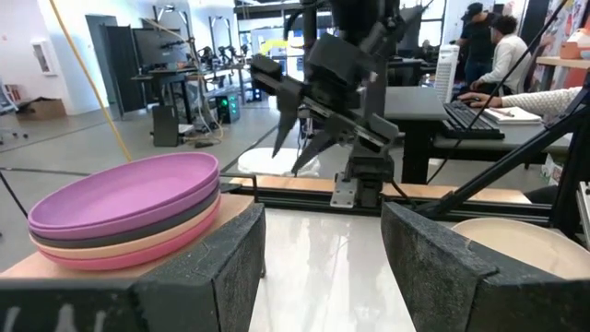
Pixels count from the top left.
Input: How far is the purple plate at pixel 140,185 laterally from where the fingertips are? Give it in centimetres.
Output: left 22.1
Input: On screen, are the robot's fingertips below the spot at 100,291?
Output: no
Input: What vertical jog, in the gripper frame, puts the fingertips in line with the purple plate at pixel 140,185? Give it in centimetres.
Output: down 10.2
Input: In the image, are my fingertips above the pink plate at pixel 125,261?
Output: yes
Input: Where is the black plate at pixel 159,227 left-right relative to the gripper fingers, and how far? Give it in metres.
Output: left 0.145
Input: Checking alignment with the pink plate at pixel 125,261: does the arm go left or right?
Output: left
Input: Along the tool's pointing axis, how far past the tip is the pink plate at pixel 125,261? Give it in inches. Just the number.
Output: 5.4
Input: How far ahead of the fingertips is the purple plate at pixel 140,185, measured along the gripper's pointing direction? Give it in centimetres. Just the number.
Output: 26.8
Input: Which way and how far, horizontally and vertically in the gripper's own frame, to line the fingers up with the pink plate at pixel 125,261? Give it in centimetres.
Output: left 17.4 and down 12.4
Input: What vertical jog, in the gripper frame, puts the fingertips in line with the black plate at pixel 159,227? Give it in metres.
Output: down 0.097
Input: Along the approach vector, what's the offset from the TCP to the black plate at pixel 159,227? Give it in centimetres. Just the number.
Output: 15.4
